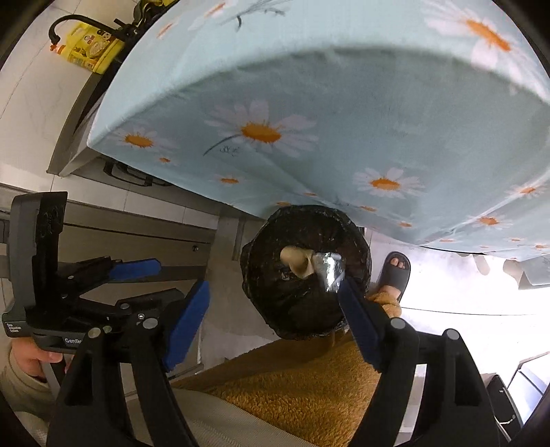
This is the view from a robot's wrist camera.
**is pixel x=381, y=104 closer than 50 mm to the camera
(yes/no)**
No.

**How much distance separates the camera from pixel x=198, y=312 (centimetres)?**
9.6

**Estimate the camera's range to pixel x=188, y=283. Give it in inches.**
39.3

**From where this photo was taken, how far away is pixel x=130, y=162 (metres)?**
0.189

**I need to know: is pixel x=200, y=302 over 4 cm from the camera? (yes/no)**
Yes.

